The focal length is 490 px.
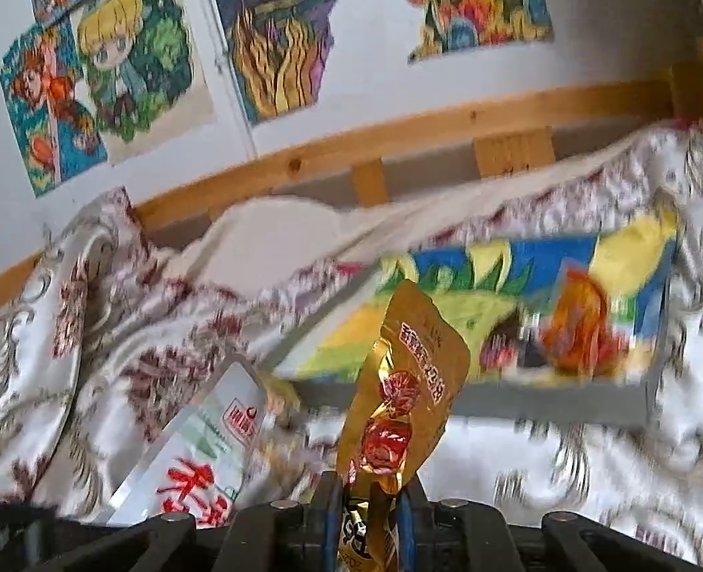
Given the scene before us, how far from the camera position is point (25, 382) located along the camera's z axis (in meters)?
0.51

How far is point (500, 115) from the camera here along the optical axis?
68.0 centimetres

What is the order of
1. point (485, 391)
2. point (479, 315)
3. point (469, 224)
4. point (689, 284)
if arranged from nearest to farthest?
point (485, 391)
point (689, 284)
point (479, 315)
point (469, 224)

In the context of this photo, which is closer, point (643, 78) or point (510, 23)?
point (643, 78)

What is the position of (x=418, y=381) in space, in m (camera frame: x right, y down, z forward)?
(0.019, 0.026, 0.138)

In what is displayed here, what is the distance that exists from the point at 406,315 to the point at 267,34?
0.77 meters

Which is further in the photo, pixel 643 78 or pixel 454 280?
pixel 643 78

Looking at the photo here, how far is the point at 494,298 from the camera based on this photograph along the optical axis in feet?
1.57

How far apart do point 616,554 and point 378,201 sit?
723 mm

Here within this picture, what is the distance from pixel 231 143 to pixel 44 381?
1.681 ft

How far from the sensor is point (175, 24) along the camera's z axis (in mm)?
778

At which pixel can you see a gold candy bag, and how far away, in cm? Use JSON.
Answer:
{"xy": [403, 396], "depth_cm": 13.3}

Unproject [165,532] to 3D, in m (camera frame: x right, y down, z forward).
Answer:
(-0.034, 0.042, 0.077)

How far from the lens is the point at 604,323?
271 mm

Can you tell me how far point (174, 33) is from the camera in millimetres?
785

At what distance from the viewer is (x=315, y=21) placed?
0.74 metres

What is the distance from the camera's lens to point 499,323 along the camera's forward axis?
415 mm

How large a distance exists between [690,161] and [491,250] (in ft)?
0.80
